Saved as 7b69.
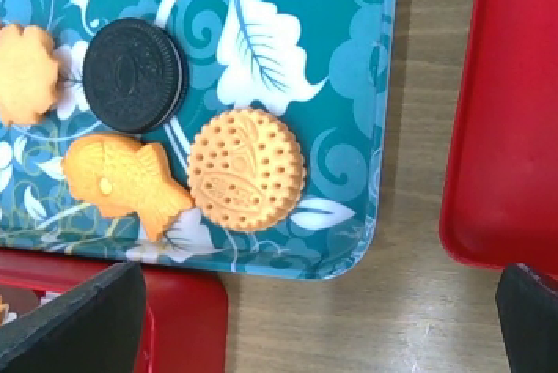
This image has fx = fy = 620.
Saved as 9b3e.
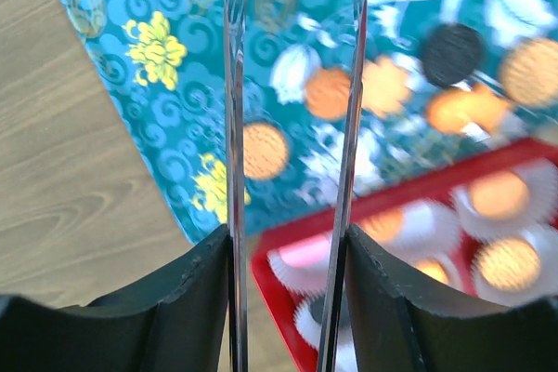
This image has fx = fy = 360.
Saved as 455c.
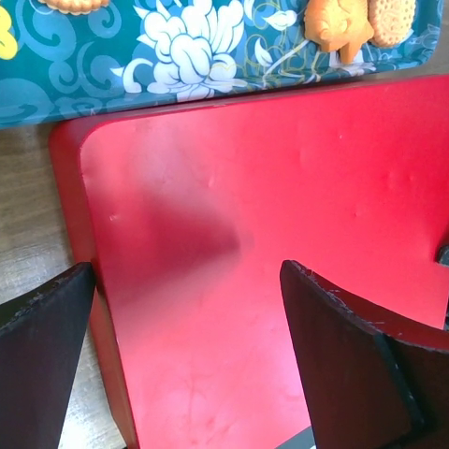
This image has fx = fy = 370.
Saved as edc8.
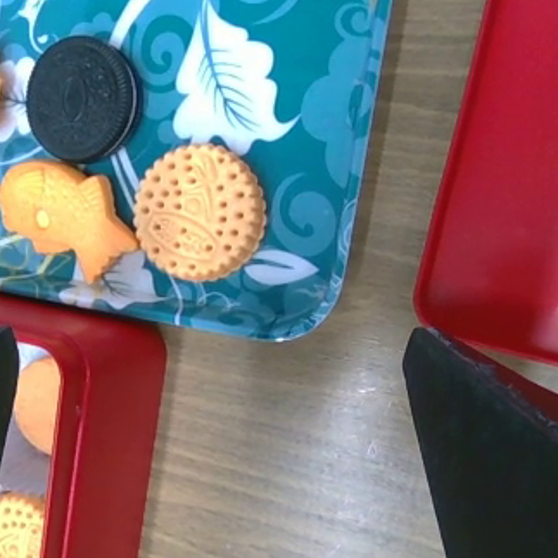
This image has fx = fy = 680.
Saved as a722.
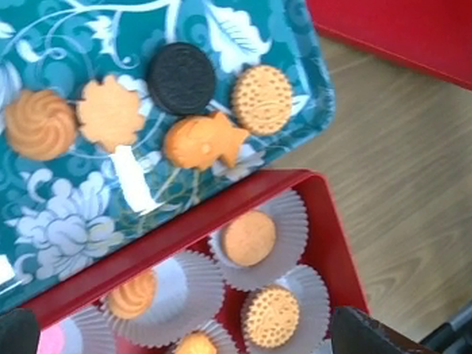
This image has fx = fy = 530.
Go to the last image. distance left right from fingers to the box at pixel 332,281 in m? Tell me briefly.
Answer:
About 0.109 m right, I think.
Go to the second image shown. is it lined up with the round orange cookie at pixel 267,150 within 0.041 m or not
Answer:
no
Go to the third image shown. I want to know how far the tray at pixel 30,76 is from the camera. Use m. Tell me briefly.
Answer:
I'd say 0.161 m.
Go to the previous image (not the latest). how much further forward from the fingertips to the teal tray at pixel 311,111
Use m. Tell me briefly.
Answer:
The teal tray at pixel 311,111: 0.123 m.
